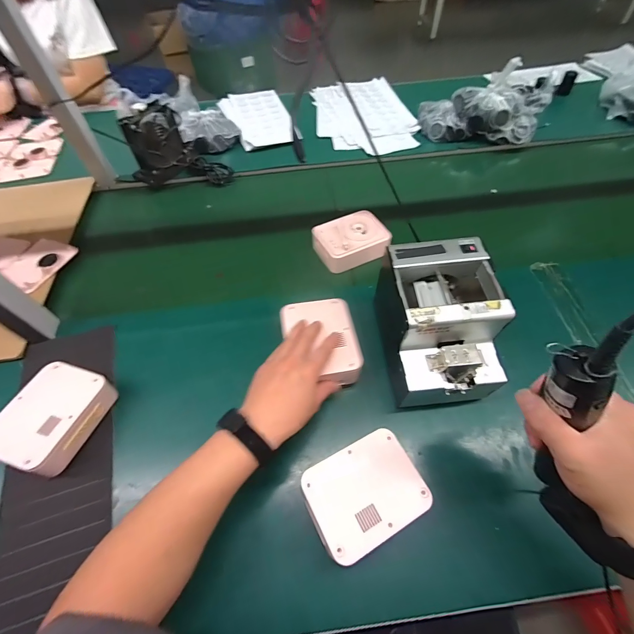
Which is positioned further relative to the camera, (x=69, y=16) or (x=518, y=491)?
(x=69, y=16)

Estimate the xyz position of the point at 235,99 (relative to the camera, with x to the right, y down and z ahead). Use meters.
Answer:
(-0.251, -0.676, 0.995)

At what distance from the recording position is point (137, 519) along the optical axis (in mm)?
297

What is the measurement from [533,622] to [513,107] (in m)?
1.393

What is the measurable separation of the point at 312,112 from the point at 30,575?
3.641ft

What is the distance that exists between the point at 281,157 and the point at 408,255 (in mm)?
582

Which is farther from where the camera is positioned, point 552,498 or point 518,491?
point 518,491

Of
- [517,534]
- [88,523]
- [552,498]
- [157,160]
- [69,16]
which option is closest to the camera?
[552,498]

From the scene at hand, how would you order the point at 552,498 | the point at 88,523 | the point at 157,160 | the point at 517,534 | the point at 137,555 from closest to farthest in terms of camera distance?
1. the point at 137,555
2. the point at 552,498
3. the point at 517,534
4. the point at 88,523
5. the point at 157,160

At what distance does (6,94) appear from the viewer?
2.981 ft

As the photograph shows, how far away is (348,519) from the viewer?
344mm

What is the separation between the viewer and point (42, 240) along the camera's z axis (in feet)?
2.112

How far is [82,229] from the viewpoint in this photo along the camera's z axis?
2.300 ft

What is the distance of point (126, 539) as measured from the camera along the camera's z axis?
0.286 m

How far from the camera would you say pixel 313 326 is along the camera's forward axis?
45.0 cm

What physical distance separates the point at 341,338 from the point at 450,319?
150 mm

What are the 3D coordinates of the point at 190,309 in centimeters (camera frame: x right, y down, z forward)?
(-23.8, -1.5, 60.1)

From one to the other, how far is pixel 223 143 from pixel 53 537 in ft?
2.769

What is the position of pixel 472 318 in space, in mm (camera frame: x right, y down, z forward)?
(178, 2, 368)

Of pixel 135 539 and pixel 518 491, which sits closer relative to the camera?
pixel 135 539

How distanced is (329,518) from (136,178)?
83.9 centimetres

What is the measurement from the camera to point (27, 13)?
2.830 ft

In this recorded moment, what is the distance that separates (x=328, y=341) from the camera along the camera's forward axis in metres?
0.431
